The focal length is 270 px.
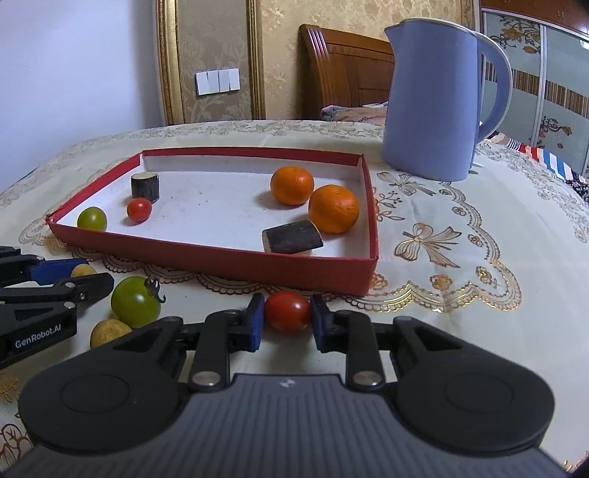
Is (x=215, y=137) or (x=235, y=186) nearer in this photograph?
(x=235, y=186)

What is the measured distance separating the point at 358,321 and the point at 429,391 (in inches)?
1.75

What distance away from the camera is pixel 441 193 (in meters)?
0.301

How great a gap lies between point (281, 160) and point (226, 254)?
19.0cm

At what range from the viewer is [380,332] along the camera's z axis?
0.290ft

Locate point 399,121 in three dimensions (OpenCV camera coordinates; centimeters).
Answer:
(16.1, -15.8, 34.5)

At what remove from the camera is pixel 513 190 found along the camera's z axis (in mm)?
317

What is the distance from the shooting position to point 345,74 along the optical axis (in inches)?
44.71

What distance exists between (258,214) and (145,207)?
0.117 meters

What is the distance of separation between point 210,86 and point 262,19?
1.276 feet

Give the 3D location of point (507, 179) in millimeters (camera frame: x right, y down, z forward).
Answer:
(379, -90, 351)

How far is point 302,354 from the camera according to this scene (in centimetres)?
14.3

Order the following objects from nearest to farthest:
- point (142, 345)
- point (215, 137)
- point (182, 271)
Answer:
point (142, 345), point (182, 271), point (215, 137)

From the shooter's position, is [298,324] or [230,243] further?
[230,243]

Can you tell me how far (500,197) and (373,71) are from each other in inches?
48.80

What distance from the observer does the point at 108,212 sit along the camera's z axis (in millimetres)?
279

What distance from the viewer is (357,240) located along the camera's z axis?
0.730 ft

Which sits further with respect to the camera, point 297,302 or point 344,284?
point 344,284

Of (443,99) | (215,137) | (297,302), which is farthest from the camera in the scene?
(215,137)

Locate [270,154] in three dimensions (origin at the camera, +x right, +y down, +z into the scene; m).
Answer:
(-0.020, -0.095, 0.327)

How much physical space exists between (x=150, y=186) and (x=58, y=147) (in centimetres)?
84.1

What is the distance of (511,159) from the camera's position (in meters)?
0.453

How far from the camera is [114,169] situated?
0.311 meters
